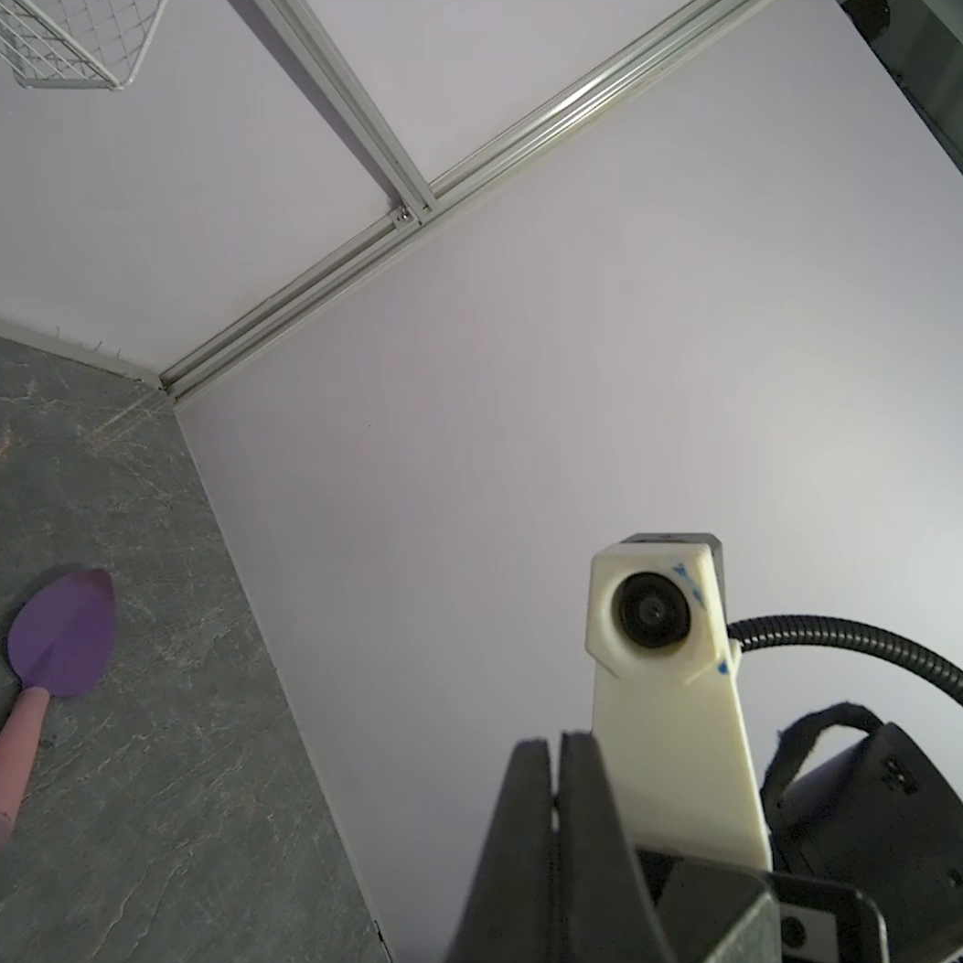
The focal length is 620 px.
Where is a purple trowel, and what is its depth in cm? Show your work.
Location: (65, 625)
Edge pixels: (5, 842), (80, 571)
Apparent size = √((80 - 5)² + (842 - 571)²) = 281 px
Real size ≈ 19.5 cm
Depth = focal length · real size / apparent size = 620 · 19.5 / 281 = 43.0 cm
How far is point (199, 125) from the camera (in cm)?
55.7
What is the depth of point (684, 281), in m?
0.731
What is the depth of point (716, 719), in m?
0.162
